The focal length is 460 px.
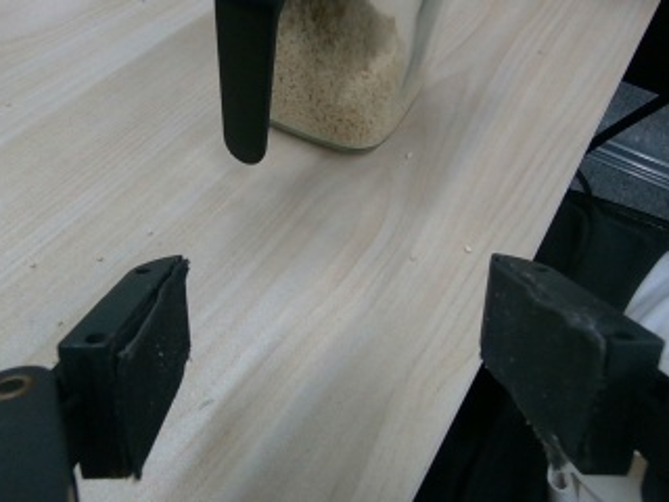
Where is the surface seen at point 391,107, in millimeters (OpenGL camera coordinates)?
(21, 53, -170)

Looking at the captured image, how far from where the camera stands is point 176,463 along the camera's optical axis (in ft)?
0.38

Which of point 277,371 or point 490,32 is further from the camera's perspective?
point 490,32

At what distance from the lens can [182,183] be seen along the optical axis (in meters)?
0.17

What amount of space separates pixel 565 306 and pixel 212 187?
128mm

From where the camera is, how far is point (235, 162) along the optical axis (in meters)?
0.18

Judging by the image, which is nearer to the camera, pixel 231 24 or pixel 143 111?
pixel 231 24

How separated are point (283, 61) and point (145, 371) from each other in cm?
12.0

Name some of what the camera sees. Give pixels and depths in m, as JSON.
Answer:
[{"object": "black handle", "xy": [245, 80], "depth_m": 0.128}]

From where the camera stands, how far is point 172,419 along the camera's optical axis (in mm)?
123

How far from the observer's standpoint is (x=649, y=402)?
2.65 inches

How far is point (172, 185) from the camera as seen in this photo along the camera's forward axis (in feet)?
0.55

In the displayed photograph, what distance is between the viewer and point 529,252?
0.17m

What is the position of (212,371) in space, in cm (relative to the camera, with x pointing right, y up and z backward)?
(-3.6, -3.5, -13.1)

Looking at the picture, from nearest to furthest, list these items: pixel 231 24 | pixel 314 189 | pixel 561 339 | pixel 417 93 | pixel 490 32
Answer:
pixel 561 339 → pixel 231 24 → pixel 314 189 → pixel 417 93 → pixel 490 32

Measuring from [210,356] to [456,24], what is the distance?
8.33 inches

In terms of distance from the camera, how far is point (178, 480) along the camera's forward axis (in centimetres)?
11.4

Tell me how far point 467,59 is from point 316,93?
0.342ft
